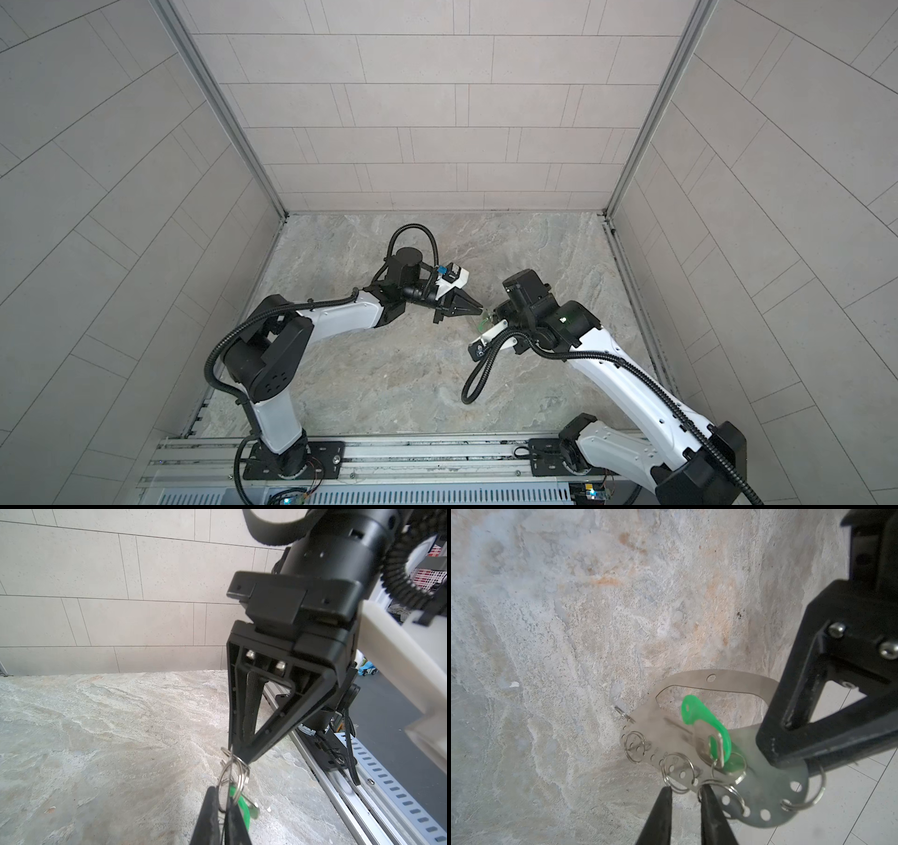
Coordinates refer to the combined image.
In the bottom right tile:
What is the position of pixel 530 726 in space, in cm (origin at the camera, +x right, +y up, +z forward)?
(-14.8, -4.9, 20.0)

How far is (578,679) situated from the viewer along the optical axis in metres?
0.211

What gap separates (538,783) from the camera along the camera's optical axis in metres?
0.217

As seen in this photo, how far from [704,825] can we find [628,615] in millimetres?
202

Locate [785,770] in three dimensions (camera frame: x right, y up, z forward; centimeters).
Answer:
(5.3, -4.2, 8.5)

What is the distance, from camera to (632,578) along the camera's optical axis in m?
0.213

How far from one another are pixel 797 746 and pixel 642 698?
202mm

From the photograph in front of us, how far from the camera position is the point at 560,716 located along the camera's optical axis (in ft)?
0.692

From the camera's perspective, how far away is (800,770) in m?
0.081

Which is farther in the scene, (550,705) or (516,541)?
(550,705)

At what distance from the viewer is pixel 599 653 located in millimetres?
215

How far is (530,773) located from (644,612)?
21.2 centimetres

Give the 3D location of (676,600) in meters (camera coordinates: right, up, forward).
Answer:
(0.003, 0.089, 0.245)

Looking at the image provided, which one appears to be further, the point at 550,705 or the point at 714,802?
the point at 550,705

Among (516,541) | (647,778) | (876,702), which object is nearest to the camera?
(876,702)

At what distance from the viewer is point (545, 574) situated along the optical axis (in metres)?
0.178

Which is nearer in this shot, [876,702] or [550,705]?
[876,702]

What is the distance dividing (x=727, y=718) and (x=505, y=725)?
322 mm

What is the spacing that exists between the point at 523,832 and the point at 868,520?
375 millimetres

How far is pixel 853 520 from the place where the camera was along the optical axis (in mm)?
78

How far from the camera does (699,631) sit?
0.900ft

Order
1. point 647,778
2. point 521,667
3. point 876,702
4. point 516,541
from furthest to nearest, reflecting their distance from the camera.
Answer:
point 647,778, point 521,667, point 516,541, point 876,702

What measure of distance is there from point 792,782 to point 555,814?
28.3 centimetres
